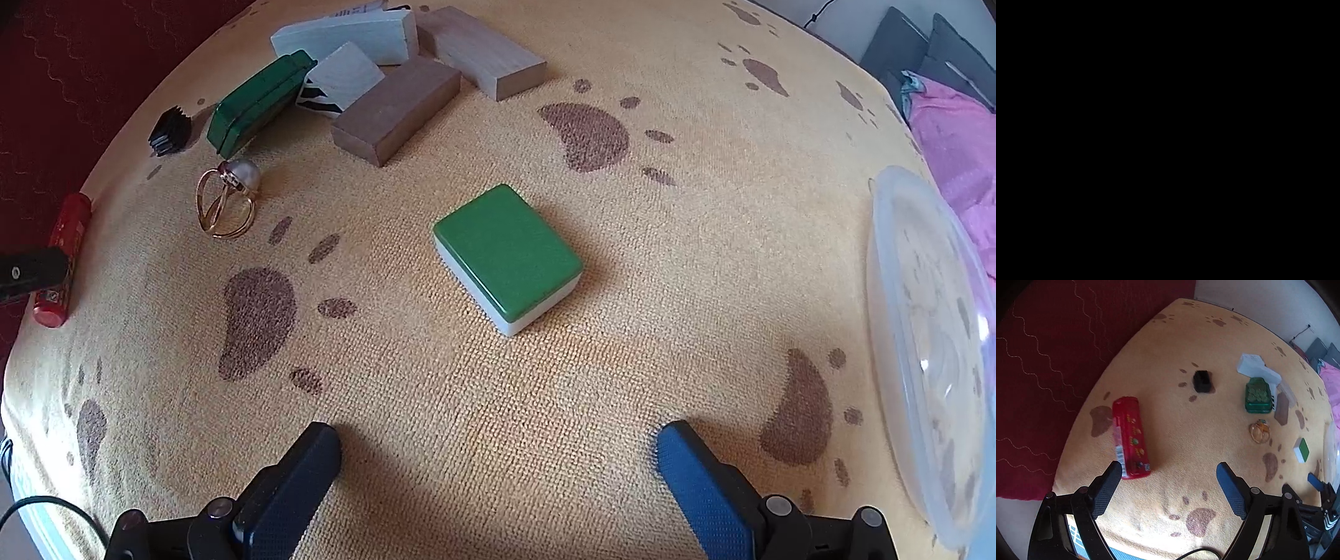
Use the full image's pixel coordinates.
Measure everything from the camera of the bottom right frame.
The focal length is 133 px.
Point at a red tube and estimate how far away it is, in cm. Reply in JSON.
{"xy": [1131, 437], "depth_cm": 14.0}
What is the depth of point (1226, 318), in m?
0.28
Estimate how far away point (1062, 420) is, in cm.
13.2
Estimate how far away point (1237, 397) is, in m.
0.19
